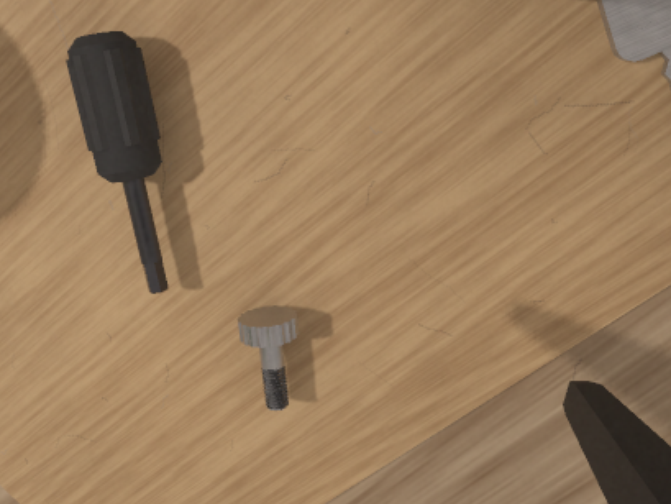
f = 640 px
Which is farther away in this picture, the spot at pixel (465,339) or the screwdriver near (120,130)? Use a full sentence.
Of the spot at pixel (465,339) and the screwdriver near (120,130), the more remote from the camera is the spot at pixel (465,339).
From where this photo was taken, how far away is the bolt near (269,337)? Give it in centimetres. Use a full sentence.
The picture puts the bolt near (269,337) at a depth of 19.6 centimeters.
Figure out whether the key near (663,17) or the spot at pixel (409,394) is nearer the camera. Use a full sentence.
Of the spot at pixel (409,394) and the key near (663,17), the one in front from the camera's view is the key near (663,17).
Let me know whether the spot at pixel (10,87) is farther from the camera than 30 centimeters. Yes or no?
No
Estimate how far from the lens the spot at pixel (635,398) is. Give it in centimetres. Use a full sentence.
The camera sees the spot at pixel (635,398) at a depth of 22.1 centimeters.
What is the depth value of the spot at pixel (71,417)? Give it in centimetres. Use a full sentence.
The depth of the spot at pixel (71,417) is 22.8 centimeters.
